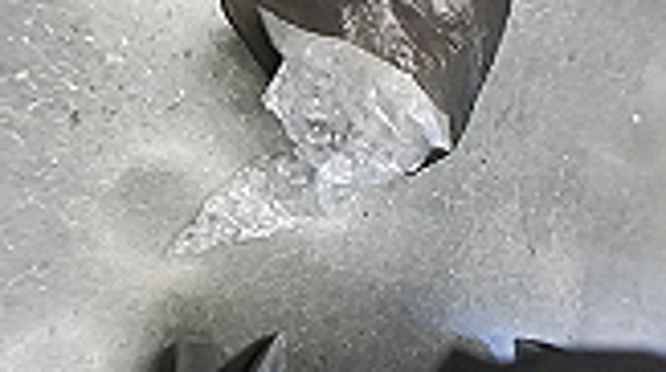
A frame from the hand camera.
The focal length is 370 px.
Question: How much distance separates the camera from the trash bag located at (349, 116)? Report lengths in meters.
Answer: 0.407 m.

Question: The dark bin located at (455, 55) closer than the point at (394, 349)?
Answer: Yes.

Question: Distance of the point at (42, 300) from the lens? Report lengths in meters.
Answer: 0.414 m.

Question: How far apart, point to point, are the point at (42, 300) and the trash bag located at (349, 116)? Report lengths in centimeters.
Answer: 39.7 cm.

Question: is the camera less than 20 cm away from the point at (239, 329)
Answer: No.

